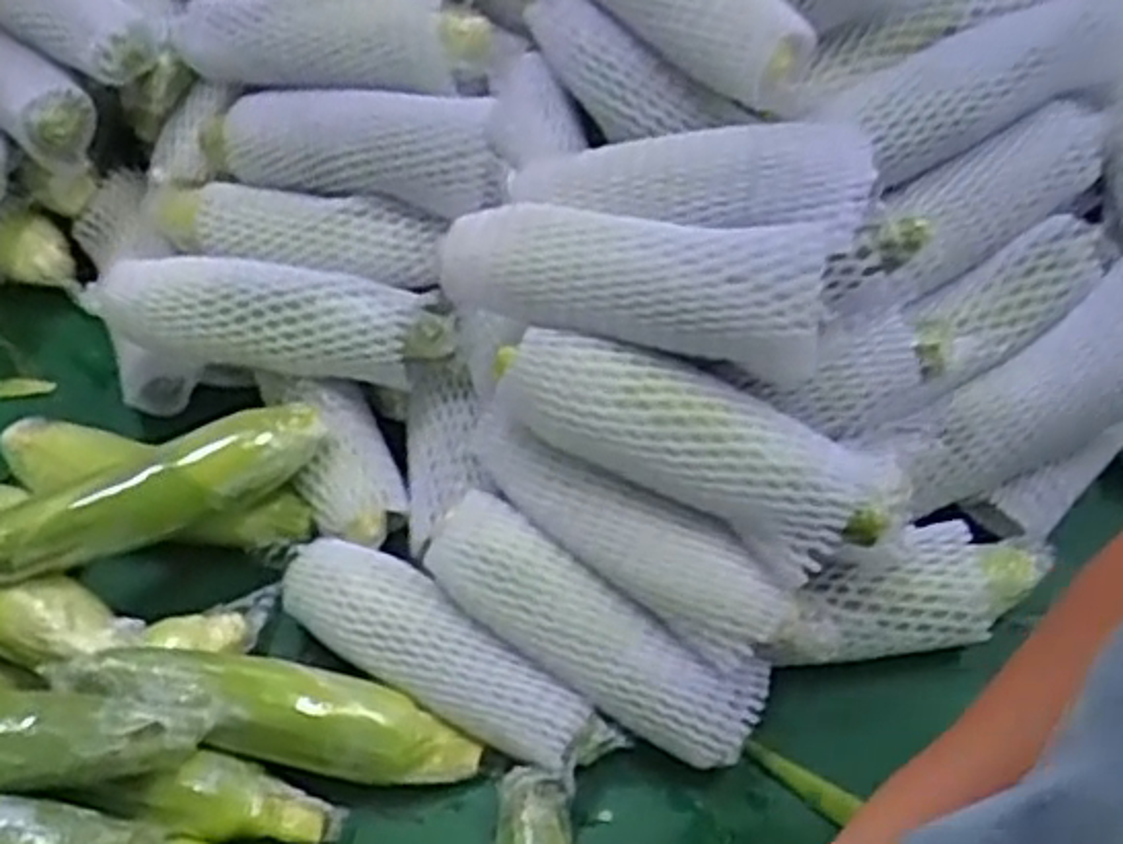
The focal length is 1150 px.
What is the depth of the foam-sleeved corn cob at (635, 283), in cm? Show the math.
Opposite edges: (440, 259), (823, 306)
Physical size ≈ 21.4 cm
Size in the image = √((823 - 440)² + (306 - 259)²) = 386 px
Depth = focal length · physical size / size in the image = 1150 · 21.4 / 386 = 63.8 cm
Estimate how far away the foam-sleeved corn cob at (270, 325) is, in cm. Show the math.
Opposite edges: (85, 291), (455, 342)
Physical size ≈ 25.2 cm
Size in the image = √((455 - 85)² + (342 - 291)²) = 373 px
Depth = focal length · physical size / size in the image = 1150 · 25.2 / 373 = 77.7 cm
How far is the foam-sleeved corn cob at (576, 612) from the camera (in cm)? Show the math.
Opposite edges: (432, 533), (751, 730)
Physical size ≈ 22.2 cm
Size in the image = √((751 - 432)² + (730 - 533)²) = 375 px
Depth = focal length · physical size / size in the image = 1150 · 22.2 / 375 = 68.1 cm
